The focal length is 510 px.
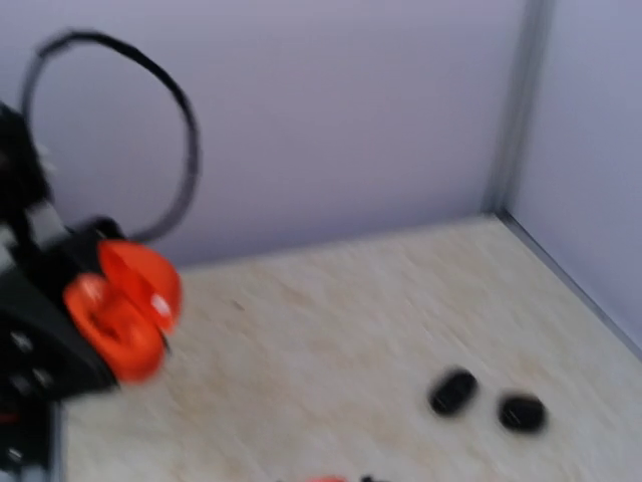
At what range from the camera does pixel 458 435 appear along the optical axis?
0.518 m

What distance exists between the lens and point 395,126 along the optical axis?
2.506 feet

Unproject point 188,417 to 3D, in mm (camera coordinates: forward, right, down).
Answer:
(522, -137, 188)

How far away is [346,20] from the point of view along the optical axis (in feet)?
2.106

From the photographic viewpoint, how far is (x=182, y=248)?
76.0 cm

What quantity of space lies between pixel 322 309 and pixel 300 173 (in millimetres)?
212

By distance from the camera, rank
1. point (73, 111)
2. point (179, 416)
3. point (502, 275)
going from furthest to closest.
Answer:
1. point (502, 275)
2. point (73, 111)
3. point (179, 416)

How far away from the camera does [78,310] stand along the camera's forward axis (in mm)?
187

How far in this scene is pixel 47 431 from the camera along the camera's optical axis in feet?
1.598

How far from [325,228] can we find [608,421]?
0.499 meters

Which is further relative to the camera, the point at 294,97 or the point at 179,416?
the point at 294,97

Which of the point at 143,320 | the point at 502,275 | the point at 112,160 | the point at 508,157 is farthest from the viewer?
the point at 508,157

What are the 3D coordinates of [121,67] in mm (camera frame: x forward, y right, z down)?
(582, -236, -211)

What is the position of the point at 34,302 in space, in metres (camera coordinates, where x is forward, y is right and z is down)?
(0.211, -0.126, 0.027)

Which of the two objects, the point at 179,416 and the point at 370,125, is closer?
the point at 179,416

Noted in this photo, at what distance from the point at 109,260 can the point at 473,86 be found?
70.9 centimetres

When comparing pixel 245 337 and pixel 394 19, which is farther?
pixel 394 19

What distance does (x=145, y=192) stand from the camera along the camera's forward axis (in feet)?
2.256

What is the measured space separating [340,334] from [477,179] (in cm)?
42.6

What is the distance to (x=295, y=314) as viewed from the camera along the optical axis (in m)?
0.659

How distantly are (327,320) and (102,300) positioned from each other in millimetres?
483

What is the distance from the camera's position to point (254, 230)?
78.7cm

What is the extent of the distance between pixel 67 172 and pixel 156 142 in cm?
12.5
